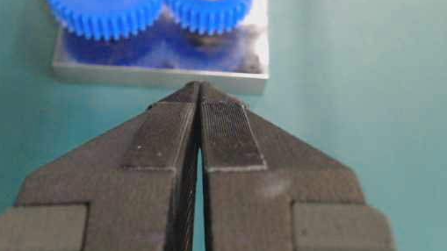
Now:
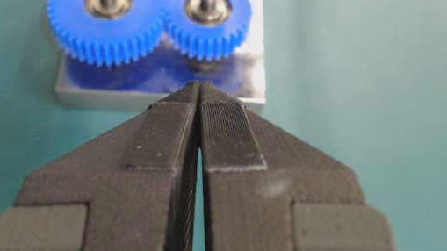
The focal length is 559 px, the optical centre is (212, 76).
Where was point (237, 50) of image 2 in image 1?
[240, 23]
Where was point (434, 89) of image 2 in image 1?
[443, 65]
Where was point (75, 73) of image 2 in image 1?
[73, 47]
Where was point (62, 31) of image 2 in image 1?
[58, 3]
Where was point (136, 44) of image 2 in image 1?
[135, 17]
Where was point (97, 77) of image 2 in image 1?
[95, 52]
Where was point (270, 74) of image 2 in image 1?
[274, 48]
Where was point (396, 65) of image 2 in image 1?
[404, 39]
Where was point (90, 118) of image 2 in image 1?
[88, 94]
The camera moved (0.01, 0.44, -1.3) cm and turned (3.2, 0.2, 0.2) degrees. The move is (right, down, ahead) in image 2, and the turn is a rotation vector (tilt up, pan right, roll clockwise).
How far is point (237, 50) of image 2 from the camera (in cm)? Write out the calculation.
In image 1: (240, 23)
Lens distortion: small
Without the rotation = (240, 23) rotated by (-3.2, -0.2, -0.2) degrees = (238, 54)
Disparity in y = 54 − 50 = 4 px, too small to triangulate
Estimated depth ≈ 42.0 cm
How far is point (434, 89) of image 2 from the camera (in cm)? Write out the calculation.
In image 1: (443, 65)
Lens distortion: small
Without the rotation = (443, 65) rotated by (-3.2, -0.2, -0.2) degrees = (441, 95)
Disparity in x = 441 − 434 = 7 px, too small to triangulate
Estimated depth ≈ 43.3 cm
